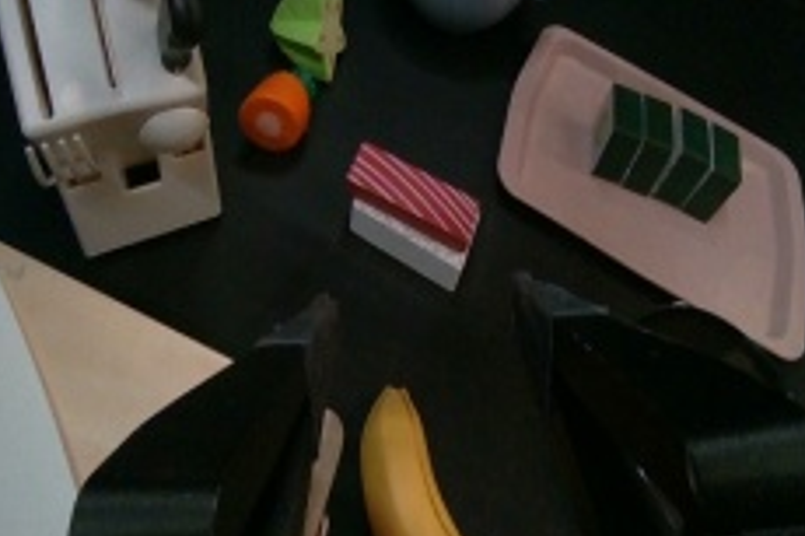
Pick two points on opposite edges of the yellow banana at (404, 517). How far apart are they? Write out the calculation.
Real span ≈ 3.4 cm
Edge pixels: (373, 532), (443, 500)
Span in pixels = √((443 - 373)² + (532 - 500)²) = 77 px
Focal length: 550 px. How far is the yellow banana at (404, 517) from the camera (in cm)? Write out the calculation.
Depth = focal length · real span / span in pixels = 550 · 3.4 / 77 = 24.3 cm
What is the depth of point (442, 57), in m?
0.428
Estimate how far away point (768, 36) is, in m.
0.524
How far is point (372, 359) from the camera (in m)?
0.308
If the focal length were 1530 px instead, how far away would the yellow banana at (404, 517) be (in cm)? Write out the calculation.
Depth = focal length · real span / span in pixels = 1530 · 3.4 / 77 = 67.6 cm
